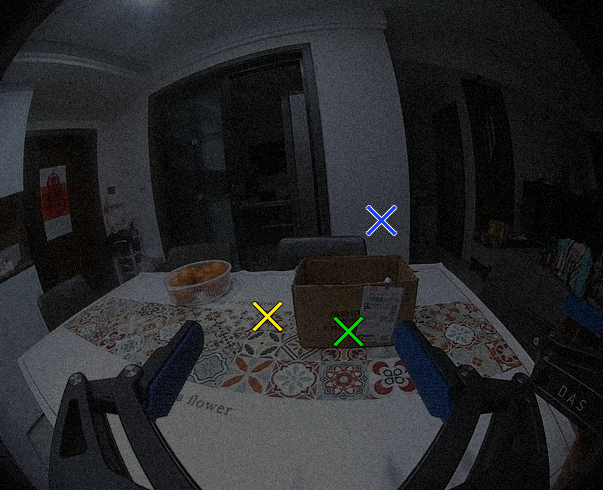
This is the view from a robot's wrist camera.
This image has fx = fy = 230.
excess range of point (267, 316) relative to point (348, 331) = 0.2 m.
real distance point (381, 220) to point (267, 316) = 1.3 m.
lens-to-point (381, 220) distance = 1.6 m.
